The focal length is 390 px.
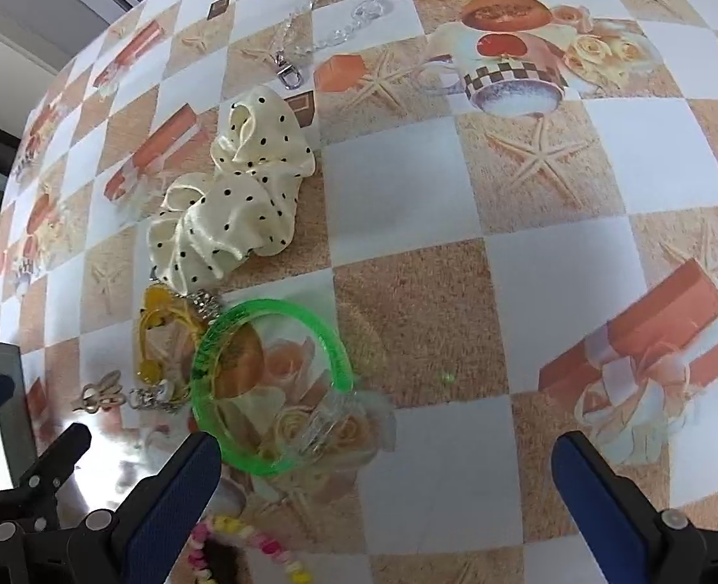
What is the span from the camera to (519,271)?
0.486ft

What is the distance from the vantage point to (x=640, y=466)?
11.6 cm

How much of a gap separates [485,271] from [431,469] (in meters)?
0.083

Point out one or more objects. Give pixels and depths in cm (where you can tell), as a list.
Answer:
- polka-dot scrunchie (232, 206): 14.8 cm
- green bangle (267, 386)

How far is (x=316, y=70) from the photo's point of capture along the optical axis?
202 millimetres

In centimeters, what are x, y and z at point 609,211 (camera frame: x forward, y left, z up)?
(14.0, -10.5, 3.7)

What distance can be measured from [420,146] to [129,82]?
28.4cm

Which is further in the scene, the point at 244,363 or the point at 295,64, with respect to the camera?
the point at 295,64

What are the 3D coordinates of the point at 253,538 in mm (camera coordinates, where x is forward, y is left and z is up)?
(150, 51, -111)

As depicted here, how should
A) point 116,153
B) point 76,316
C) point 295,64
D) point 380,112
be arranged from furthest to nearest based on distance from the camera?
point 116,153
point 76,316
point 295,64
point 380,112

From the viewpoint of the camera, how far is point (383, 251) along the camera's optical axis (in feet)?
0.549

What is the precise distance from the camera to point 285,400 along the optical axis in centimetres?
16.8

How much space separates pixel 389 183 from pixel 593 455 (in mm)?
137

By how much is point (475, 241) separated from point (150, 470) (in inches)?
8.28

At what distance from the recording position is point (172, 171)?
22.3 centimetres

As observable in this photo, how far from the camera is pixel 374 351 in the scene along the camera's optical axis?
16.0 cm

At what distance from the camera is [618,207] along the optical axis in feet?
0.456

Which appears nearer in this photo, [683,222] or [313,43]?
[683,222]
